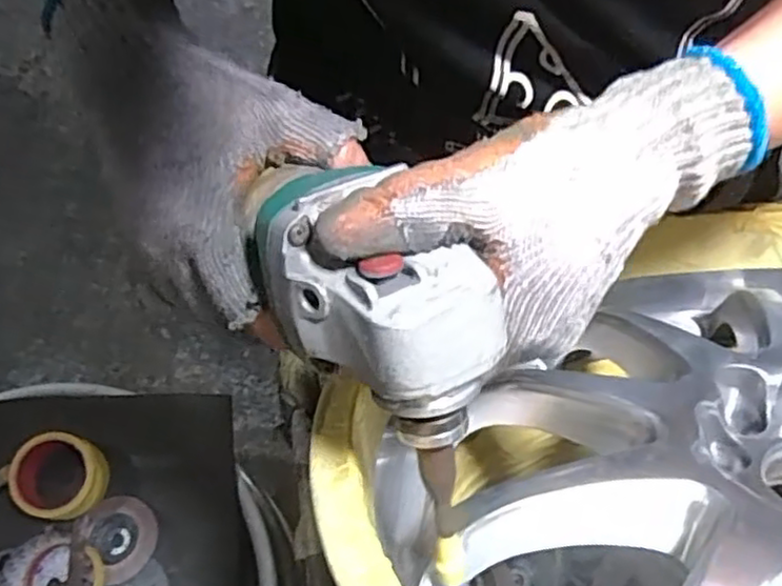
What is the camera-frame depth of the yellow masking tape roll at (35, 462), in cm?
76.7
